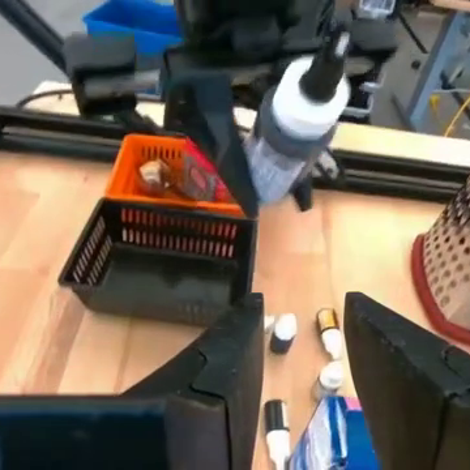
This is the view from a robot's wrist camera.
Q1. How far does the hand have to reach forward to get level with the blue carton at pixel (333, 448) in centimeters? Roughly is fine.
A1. 6 centimeters

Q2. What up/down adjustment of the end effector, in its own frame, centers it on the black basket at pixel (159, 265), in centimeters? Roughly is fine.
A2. 12 centimeters down

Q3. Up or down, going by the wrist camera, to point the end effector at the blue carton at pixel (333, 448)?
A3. Down

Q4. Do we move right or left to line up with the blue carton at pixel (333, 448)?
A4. Right

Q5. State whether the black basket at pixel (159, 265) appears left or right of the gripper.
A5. Left

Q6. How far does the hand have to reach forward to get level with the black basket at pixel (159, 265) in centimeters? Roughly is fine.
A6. 30 centimeters

